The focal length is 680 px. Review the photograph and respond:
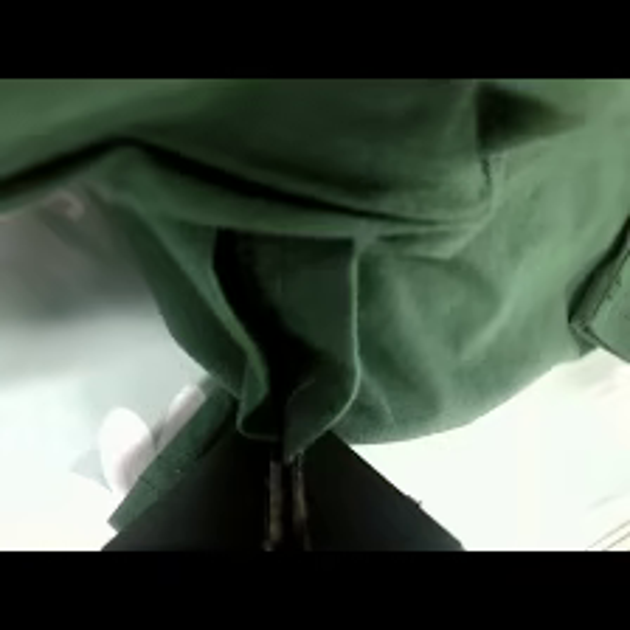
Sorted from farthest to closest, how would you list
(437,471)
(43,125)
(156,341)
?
(437,471)
(156,341)
(43,125)

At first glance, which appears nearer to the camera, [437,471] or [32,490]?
[32,490]

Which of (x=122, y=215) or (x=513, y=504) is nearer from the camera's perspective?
(x=122, y=215)

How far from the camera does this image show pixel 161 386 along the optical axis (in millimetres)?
171

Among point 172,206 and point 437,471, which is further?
point 437,471

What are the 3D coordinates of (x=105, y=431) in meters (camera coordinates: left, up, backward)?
(0.047, -0.026, -0.168)

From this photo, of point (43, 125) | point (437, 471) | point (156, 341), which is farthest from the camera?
point (437, 471)

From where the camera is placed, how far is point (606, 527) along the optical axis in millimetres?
510

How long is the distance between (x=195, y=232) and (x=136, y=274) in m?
0.018

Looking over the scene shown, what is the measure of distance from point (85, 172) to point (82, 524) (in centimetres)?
9.9

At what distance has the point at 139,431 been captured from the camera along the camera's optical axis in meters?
0.175

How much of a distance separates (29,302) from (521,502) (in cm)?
31.4

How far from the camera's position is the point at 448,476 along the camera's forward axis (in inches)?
11.97

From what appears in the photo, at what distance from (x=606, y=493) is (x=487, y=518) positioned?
0.150 m

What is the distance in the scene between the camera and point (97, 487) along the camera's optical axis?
17.6 centimetres

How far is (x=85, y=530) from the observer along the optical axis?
7.17 inches

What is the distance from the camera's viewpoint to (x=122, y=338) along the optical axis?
15.7 centimetres

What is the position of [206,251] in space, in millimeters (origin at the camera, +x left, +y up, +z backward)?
(18, 15, -141)

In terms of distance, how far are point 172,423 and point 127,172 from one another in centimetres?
7.4

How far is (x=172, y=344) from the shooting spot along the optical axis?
16.6 cm

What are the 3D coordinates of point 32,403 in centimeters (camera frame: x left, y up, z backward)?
(5.9, -1.8, -15.2)

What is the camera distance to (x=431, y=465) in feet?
0.948
